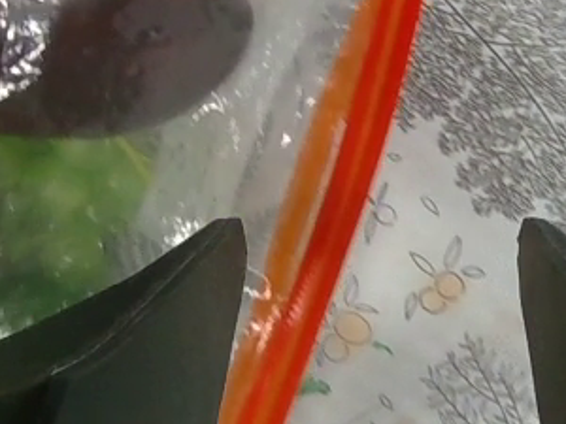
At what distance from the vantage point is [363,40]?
0.223 m

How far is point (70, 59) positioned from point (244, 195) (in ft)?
0.253

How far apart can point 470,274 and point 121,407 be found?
0.565ft

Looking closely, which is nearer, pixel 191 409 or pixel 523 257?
pixel 191 409

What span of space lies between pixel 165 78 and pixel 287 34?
5.2 cm

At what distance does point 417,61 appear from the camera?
22.9 centimetres

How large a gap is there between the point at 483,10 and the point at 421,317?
0.103 meters

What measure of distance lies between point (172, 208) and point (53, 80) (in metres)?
0.068

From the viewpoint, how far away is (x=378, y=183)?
0.242 meters

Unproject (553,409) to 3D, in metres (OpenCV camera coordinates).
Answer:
(0.043, 0.031, 0.116)

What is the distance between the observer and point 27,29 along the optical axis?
7.09 inches

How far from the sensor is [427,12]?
0.736 feet

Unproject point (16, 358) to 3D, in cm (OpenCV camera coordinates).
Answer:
(-2.8, 1.5, 8.5)

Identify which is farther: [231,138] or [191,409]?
[231,138]

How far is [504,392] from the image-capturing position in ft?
0.811

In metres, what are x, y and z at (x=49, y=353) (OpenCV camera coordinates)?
(-0.025, 0.015, 0.086)

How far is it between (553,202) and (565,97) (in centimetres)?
3.4

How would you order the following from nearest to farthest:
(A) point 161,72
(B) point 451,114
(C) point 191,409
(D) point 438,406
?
(C) point 191,409 < (A) point 161,72 < (B) point 451,114 < (D) point 438,406

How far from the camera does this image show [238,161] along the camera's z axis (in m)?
0.241

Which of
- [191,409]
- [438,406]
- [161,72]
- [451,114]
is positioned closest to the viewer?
[191,409]

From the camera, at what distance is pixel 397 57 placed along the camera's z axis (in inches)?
8.81

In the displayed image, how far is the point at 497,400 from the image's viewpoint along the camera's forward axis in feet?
0.815

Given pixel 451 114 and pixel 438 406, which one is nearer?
pixel 451 114
